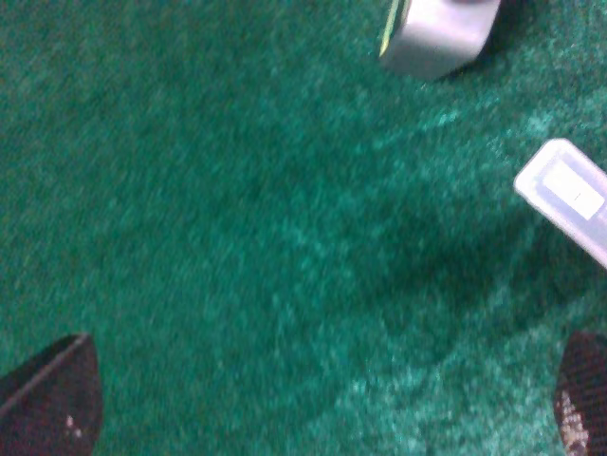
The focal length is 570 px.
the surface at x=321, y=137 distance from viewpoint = 33.7 centimeters
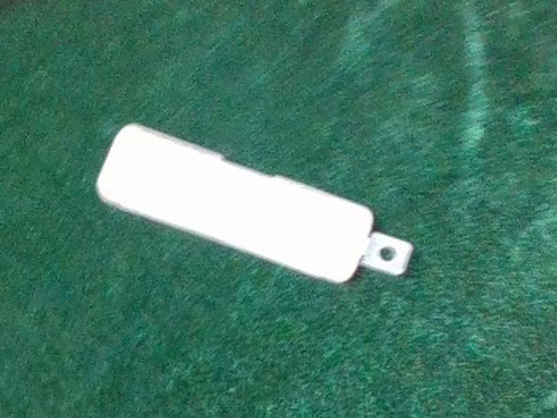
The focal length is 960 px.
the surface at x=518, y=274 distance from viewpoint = 45.5 centimeters
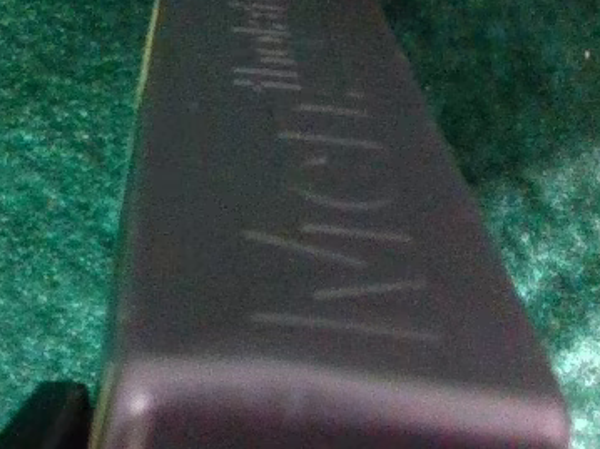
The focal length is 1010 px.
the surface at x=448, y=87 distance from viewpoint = 17.2 centimeters
